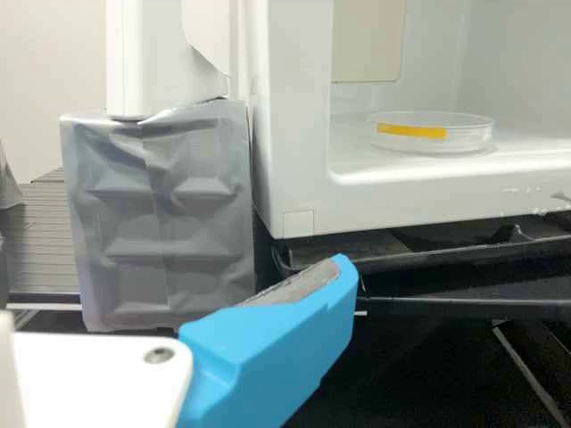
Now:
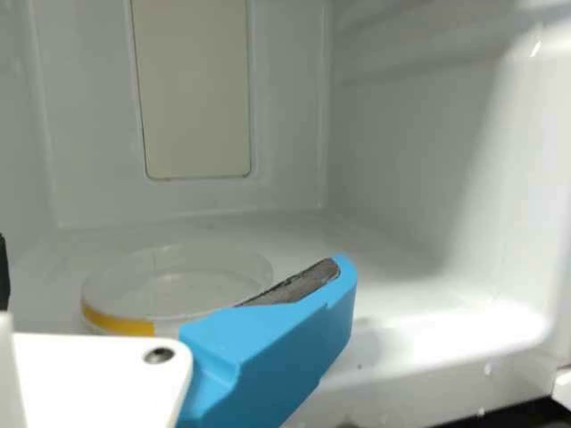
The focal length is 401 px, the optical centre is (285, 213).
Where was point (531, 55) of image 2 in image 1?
out of view
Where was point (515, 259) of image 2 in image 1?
out of view
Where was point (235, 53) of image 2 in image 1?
out of view
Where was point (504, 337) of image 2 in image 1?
out of view
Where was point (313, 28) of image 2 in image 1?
out of view
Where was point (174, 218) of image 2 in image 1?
[342, 113]
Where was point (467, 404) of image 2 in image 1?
out of view
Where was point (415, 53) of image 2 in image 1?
out of view
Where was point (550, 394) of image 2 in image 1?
out of view
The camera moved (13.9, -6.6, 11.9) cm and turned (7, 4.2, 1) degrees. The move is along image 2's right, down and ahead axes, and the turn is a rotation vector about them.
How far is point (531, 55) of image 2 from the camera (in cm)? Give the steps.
In image 1: out of view, so can't triangulate
Depth ≈ 18.3 cm
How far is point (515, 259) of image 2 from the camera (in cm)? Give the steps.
In image 1: out of view, so can't triangulate
Depth ≈ 19.8 cm
